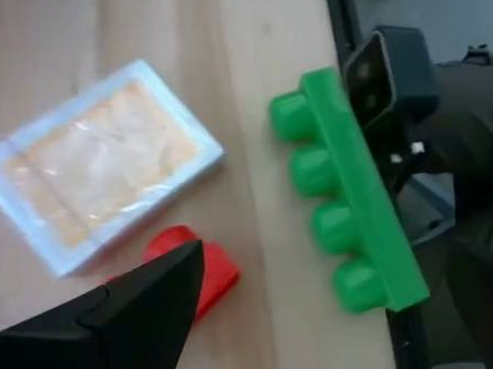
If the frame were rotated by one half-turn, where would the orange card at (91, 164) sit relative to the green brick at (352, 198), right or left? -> Right
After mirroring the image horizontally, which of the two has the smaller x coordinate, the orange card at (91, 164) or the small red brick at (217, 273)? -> The small red brick
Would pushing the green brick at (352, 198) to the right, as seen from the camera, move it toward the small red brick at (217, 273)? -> No
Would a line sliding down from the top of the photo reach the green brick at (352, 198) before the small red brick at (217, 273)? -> Yes
